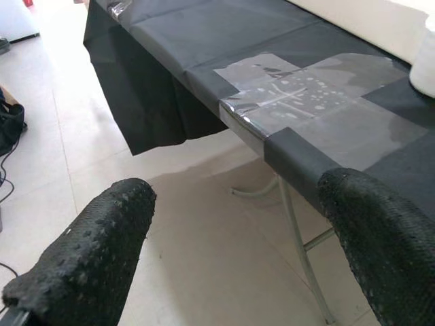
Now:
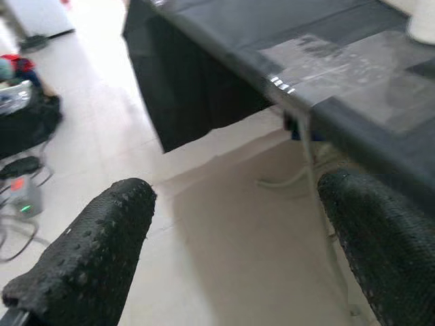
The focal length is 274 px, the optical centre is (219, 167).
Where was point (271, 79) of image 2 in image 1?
[226, 104]
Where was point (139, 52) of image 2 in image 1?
[102, 60]
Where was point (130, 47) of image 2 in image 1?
[92, 55]
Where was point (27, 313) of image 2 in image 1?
on the gripper
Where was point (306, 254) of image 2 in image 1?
[281, 263]
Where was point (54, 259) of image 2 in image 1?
on the gripper
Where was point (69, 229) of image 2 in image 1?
on the gripper
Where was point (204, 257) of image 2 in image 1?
[178, 272]
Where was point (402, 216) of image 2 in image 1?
on the gripper
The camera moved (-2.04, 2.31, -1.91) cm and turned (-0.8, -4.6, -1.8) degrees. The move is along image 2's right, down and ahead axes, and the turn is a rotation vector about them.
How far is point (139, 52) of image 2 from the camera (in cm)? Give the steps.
Match in image 1: (102, 60)
Lens distortion: small
Without the rotation = (102, 60) rotated by (0.8, 4.6, 1.8) degrees = (130, 56)
Disparity in x = 130 − 139 = -9 px, too small to triangulate
Depth by eye ≈ 75.0 cm
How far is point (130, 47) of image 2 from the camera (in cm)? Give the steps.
Match in image 1: (92, 55)
Lens distortion: small
Without the rotation = (92, 55) rotated by (0.8, 4.6, 1.8) degrees = (121, 51)
Disparity in x = 121 − 130 = -9 px, too small to triangulate
Depth by eye ≈ 76.0 cm
